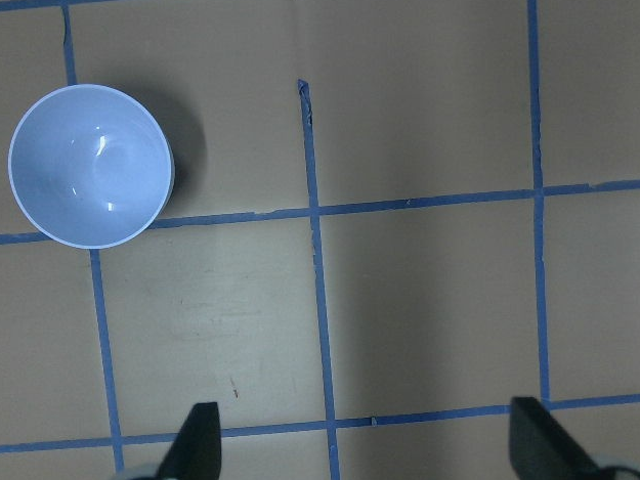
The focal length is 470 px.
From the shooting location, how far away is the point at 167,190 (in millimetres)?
442

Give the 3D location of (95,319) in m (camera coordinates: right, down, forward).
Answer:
(-0.246, 0.088, 0.523)

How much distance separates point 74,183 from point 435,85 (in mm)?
391

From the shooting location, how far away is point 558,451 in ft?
0.373

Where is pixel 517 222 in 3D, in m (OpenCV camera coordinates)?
(0.213, -0.019, 0.511)

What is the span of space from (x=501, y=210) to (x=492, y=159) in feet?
0.183

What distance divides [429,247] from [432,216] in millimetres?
33

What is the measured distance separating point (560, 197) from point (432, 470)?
335mm

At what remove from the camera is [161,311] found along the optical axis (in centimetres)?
52.2

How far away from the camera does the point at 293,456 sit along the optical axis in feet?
1.759

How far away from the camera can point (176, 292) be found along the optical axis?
520 mm

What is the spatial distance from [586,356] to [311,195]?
0.350 m

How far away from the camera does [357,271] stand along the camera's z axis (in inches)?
20.37

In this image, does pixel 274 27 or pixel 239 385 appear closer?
pixel 274 27

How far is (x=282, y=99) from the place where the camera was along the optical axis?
50.2 cm

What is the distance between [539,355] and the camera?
1.717 ft

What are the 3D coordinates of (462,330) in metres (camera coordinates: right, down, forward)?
(0.157, 0.099, 0.522)

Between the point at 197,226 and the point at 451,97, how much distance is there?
30.3cm

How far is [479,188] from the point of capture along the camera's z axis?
1.668ft
